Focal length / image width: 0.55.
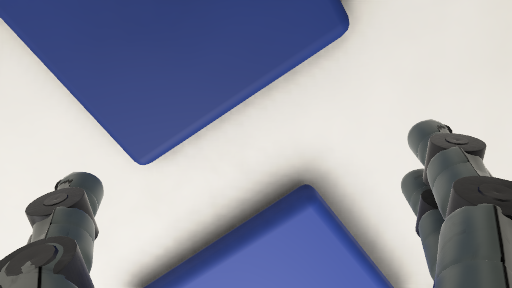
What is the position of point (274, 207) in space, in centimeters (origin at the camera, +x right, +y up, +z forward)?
(1.5, -5.3, 24.0)

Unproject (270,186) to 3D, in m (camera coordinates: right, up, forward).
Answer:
(0.012, -0.036, 0.247)

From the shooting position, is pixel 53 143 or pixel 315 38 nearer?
pixel 315 38

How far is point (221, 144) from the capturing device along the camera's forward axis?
0.231 m

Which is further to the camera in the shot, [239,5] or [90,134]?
[90,134]

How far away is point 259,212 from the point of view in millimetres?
251

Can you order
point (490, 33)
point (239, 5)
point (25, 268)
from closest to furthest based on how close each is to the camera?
point (25, 268), point (239, 5), point (490, 33)

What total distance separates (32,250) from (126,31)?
0.461 feet

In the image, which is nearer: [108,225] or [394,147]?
[394,147]

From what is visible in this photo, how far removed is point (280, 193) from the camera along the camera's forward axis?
0.250 metres

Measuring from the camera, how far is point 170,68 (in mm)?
185

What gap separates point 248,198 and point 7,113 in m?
0.197

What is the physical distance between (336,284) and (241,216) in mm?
101

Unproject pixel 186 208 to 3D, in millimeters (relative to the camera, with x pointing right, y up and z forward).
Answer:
(-61, -57, 254)

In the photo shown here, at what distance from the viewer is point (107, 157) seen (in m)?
0.234

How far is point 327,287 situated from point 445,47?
0.213 metres

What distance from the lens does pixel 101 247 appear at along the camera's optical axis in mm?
269

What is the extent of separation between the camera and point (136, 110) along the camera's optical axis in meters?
0.195

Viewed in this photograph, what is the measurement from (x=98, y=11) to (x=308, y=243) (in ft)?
0.716

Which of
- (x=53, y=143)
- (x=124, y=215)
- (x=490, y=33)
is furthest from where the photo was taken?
(x=124, y=215)

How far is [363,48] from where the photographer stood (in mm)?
205

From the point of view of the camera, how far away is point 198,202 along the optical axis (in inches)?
9.92

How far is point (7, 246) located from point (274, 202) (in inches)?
9.81
